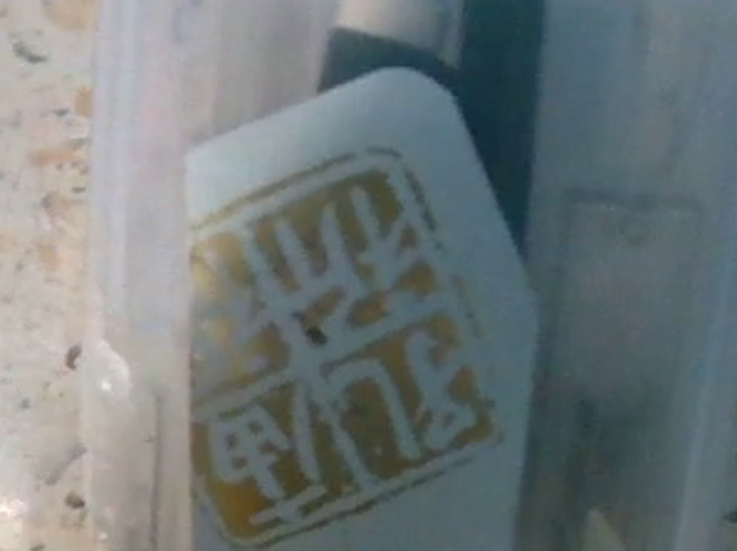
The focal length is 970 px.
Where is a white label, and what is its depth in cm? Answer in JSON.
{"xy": [340, 379], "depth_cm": 6.5}
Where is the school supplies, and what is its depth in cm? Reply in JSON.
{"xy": [327, 428], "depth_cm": 6.5}
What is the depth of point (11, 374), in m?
0.082
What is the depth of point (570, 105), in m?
0.064
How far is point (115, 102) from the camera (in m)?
0.074
